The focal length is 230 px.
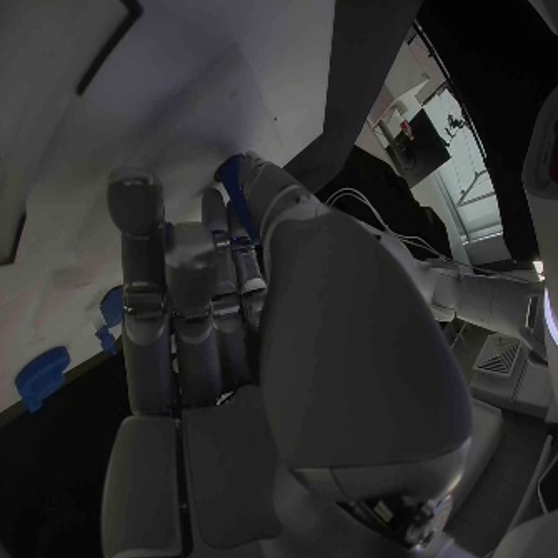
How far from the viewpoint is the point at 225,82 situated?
0.236 feet

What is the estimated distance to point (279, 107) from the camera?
0.379ft

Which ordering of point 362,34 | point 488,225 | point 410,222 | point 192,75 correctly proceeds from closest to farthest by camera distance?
point 192,75, point 362,34, point 410,222, point 488,225

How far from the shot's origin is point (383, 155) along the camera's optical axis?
4.410ft

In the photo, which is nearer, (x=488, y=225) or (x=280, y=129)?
(x=280, y=129)

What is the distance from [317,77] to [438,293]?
48.4 centimetres

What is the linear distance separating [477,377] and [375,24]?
352.1 cm

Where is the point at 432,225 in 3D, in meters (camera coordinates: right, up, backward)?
(0.989, 0.256, -1.215)

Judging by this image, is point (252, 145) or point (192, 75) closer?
point (192, 75)

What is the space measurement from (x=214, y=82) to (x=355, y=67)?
0.406ft

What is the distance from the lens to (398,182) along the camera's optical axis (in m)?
1.296

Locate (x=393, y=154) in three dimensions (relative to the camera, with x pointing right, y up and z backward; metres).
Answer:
(0.858, 0.736, -1.417)

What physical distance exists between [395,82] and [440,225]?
0.834 m

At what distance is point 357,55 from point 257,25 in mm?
100

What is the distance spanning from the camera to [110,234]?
0.098 metres

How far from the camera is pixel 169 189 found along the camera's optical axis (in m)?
0.106

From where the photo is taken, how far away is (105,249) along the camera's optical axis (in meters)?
0.105

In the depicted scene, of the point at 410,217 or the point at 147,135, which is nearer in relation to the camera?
the point at 147,135

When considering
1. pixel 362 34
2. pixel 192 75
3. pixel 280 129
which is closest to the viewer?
pixel 192 75

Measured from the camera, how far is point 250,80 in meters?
0.080

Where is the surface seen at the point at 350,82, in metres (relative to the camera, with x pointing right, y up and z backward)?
(0.058, 0.130, -0.149)

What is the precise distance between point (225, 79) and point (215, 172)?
0.197 feet

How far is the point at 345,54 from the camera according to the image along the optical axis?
0.107m
